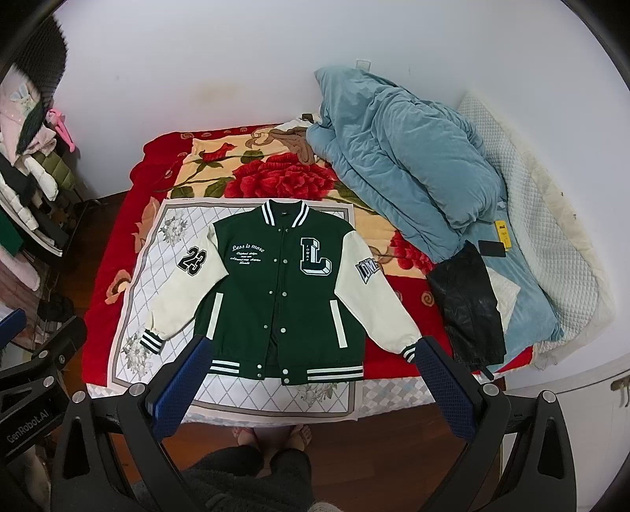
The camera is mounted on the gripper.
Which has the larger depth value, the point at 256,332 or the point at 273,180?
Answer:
point at 273,180
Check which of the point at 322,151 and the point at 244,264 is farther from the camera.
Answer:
point at 322,151
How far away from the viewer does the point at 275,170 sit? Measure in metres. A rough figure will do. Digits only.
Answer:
1.05
